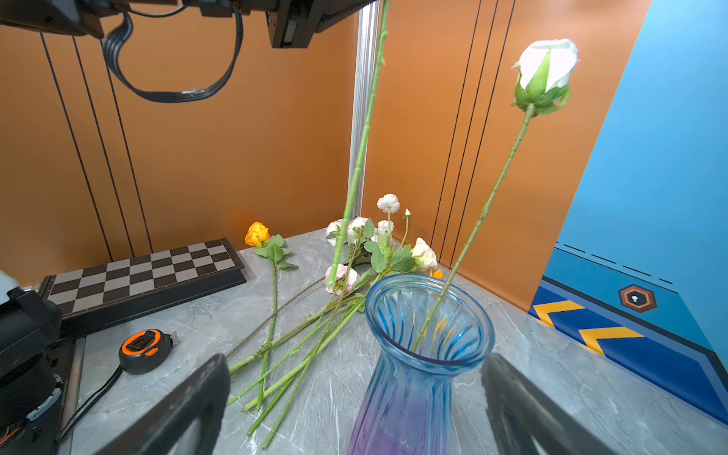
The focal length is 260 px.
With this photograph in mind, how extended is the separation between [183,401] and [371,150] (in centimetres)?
87.1

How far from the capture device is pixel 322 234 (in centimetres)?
81.4

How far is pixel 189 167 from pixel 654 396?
983 millimetres

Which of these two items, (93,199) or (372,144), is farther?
(372,144)

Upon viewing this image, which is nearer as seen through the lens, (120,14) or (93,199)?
(120,14)

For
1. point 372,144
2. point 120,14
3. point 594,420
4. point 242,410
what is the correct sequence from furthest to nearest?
point 372,144, point 594,420, point 242,410, point 120,14

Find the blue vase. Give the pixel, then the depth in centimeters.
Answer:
(413, 393), 19.4 centimeters

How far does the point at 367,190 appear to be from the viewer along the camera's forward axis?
3.101 ft

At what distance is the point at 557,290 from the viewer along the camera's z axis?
21.24 inches

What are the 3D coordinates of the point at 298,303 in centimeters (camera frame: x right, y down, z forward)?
(-11.6, 16.3, 52.7)

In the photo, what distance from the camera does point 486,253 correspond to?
0.65 m

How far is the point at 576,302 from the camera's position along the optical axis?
51.8cm

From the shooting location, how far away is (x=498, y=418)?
0.08 metres

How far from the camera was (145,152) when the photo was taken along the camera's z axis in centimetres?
56.0

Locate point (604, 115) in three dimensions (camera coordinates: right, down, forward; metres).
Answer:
(0.433, -0.169, 0.443)

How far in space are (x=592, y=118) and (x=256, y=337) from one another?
696 millimetres

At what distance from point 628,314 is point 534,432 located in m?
0.61

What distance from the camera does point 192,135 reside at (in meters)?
0.60
